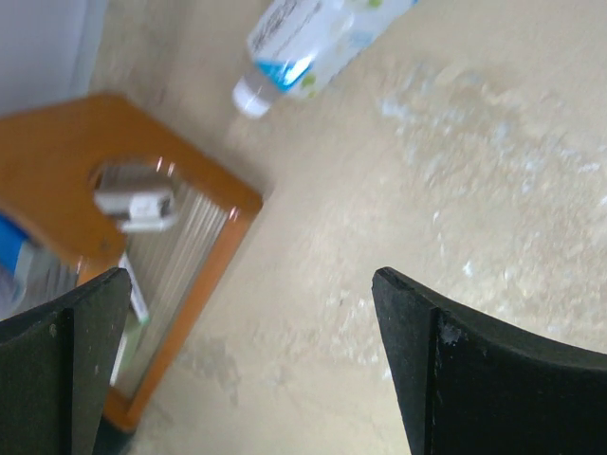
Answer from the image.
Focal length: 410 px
Find the left/right offset of the bottle at x=310, y=33 relative to the tips of the gripper.
Probably 3.4 cm right.
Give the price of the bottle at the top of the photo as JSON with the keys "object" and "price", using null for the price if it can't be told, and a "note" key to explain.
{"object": "bottle", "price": null, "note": "The price can't be told from the photo."}
Depth reading at the bottle at x=310, y=33?
About 23.9 cm from the camera.
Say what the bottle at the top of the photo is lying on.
The bottle is lying on a beige, worn-looking floor or similar surface.
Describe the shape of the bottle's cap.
The bottle's cap is short and cylindrical.
